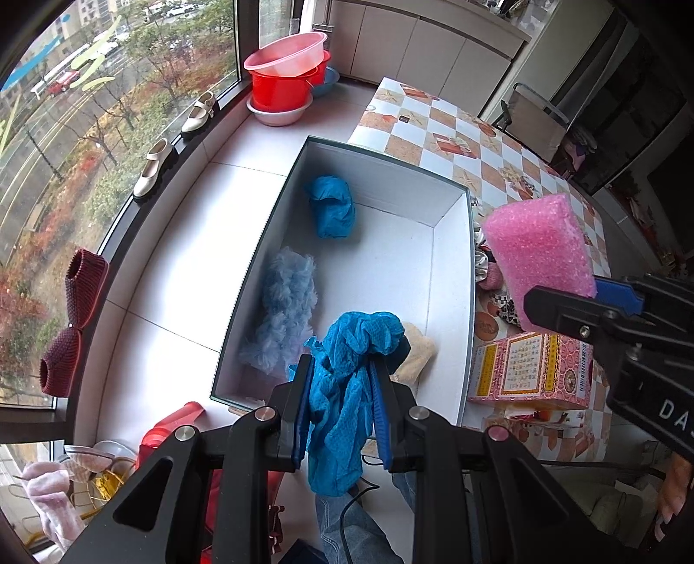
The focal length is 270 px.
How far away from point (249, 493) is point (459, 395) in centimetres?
20.7

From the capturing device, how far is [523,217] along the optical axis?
0.087 meters

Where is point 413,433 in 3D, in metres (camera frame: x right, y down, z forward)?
(0.022, 0.042, 0.073)

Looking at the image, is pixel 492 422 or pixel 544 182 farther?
pixel 544 182

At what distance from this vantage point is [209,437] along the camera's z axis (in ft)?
0.227

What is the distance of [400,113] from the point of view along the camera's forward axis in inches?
17.80

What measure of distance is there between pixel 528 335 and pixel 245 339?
28.5 centimetres

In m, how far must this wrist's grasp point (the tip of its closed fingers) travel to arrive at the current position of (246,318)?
0.122

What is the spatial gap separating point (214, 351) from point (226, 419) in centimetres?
22.1

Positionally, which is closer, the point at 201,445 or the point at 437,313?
the point at 201,445

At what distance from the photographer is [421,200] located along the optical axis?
0.321 metres

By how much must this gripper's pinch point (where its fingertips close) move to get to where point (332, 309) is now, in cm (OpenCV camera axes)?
(-0.9, -1.9, 17.2)

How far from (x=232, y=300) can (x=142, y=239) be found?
418 millimetres

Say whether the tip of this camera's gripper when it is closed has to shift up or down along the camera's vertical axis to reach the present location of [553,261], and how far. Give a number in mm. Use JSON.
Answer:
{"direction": "up", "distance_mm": 49}

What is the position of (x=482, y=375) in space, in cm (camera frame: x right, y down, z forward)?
(17.6, 9.8, 28.6)

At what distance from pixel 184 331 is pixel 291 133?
100.8cm

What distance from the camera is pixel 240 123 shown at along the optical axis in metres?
1.082

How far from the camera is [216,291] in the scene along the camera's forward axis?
82.9 centimetres

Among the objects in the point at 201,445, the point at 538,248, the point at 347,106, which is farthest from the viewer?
the point at 347,106

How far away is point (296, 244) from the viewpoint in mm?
321

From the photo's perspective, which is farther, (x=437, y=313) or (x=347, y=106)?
(x=347, y=106)

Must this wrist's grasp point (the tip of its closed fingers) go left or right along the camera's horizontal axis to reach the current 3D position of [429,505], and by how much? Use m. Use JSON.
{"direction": "right", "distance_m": 0.020}

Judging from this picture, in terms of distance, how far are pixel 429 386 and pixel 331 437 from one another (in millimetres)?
216

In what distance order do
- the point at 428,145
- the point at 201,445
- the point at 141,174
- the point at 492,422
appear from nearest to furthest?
1. the point at 201,445
2. the point at 492,422
3. the point at 428,145
4. the point at 141,174

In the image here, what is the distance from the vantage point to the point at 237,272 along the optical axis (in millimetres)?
862

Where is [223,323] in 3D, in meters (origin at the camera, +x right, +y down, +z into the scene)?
(-0.380, 0.089, 0.803)

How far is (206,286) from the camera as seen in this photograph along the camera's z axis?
82.8cm
